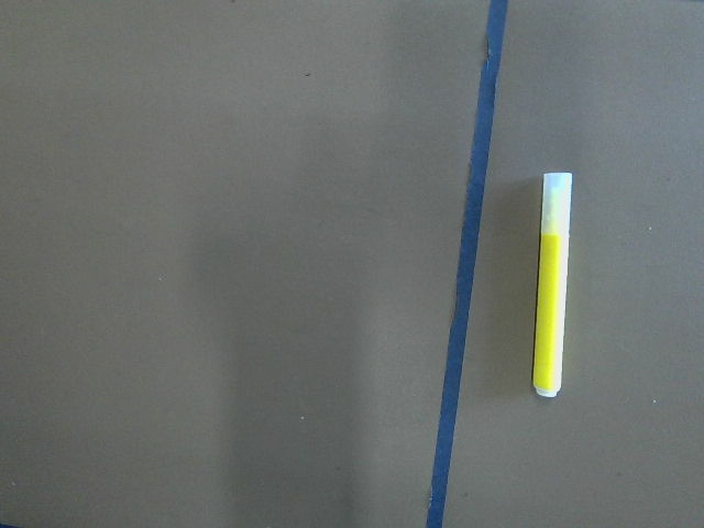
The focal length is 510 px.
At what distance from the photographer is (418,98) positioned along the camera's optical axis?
0.307 meters

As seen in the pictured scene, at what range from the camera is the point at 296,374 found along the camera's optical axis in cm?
33.3

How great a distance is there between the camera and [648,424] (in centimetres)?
31.0

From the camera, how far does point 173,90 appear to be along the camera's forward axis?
1.065ft

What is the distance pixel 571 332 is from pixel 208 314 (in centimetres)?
23.0

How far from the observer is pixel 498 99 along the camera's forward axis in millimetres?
302

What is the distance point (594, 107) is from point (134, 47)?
28.6cm

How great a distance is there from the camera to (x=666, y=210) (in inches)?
11.70

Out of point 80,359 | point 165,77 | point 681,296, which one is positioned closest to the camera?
point 681,296

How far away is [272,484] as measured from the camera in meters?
0.342

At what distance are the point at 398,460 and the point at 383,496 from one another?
2.7cm

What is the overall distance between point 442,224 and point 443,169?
1.32 inches

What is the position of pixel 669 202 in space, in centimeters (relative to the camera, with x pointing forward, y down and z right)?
(29.7, -3.5, 18.5)

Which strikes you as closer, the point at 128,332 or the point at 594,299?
the point at 594,299

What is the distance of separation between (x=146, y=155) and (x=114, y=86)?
0.161 ft

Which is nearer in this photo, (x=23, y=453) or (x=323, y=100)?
(x=323, y=100)

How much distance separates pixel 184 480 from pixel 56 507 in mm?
101

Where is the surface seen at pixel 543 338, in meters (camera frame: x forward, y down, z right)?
(0.305, 0.046, 0.114)

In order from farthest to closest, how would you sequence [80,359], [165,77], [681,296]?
1. [80,359]
2. [165,77]
3. [681,296]

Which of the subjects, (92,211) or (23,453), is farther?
(23,453)

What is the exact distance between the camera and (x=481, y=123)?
0.305m

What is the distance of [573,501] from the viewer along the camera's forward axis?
0.319 metres

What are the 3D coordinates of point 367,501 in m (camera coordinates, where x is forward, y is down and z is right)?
(0.335, 0.157, 0.010)
